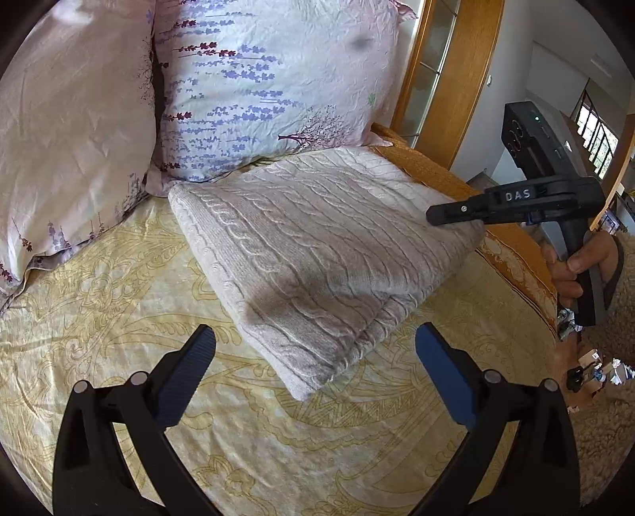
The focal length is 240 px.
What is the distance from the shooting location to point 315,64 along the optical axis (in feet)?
0.728

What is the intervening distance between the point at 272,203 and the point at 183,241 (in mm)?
101

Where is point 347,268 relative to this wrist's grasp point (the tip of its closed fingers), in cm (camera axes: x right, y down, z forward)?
(1.9, -2.9, 0.9)

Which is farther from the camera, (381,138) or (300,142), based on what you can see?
(381,138)

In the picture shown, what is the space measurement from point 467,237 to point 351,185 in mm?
116

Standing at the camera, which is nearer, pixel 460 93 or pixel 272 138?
pixel 272 138

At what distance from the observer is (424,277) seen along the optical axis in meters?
0.155

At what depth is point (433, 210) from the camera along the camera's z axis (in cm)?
18.6

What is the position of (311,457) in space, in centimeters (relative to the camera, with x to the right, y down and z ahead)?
(-0.2, 11.8, 10.9)

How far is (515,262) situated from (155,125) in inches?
20.37

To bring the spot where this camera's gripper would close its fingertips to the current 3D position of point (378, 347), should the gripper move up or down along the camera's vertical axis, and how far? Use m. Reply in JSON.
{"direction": "down", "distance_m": 0.029}

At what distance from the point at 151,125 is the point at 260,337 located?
237 millimetres

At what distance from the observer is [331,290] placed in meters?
0.138

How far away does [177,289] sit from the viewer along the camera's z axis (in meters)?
0.174

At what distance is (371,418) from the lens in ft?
0.417

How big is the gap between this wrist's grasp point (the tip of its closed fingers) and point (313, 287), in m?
0.020

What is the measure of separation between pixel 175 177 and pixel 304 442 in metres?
0.297

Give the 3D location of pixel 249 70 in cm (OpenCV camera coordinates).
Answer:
(-7.1, -20.2, 19.6)

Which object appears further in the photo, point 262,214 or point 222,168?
point 222,168

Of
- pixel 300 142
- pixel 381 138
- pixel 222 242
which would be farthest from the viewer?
pixel 381 138

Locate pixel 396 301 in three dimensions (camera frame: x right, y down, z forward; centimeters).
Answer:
(5.7, 3.0, 16.2)

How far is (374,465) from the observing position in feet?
0.342

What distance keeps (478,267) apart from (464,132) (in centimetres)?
144.7

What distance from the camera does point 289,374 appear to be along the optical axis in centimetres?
11.3

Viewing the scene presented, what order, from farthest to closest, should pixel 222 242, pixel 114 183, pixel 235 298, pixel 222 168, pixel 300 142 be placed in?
1. pixel 300 142
2. pixel 222 168
3. pixel 114 183
4. pixel 222 242
5. pixel 235 298

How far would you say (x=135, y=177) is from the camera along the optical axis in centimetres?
19.0

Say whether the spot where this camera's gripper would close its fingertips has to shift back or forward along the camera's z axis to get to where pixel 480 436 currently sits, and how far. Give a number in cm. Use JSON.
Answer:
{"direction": "back", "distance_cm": 9.2}
